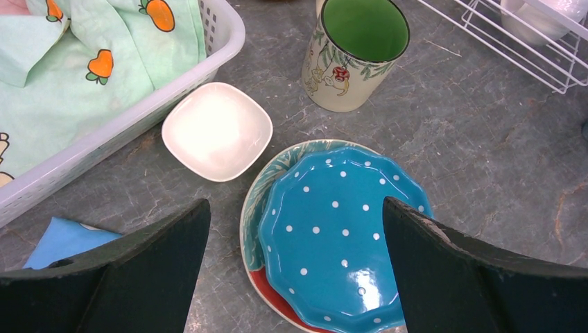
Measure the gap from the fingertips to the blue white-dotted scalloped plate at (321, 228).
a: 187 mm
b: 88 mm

a

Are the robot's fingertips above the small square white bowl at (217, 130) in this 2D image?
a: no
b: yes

a

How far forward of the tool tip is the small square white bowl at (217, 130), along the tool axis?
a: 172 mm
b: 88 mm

a

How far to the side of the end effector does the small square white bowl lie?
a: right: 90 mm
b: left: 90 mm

b

